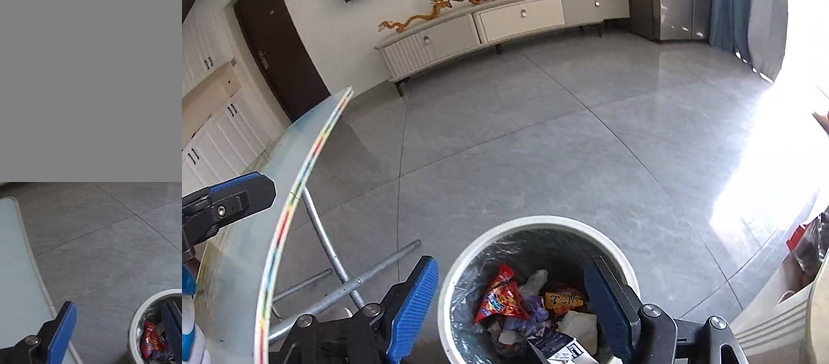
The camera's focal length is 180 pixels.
**Estimate the distance from the camera to the bin seen at 181,293. Use centimeters.**
approximately 40.7 cm

**Estimate the distance from the camera to the red wrapper seen at 150,339. Use centimeters.**
approximately 40.0 cm

**Estimate the distance from the camera to the spot at pixel 154,228. Use centimeters.**
approximately 95.2 cm

**Estimate the distance from the camera to the spot at pixel 92,354. Use centimeters.**
approximately 58.4 cm

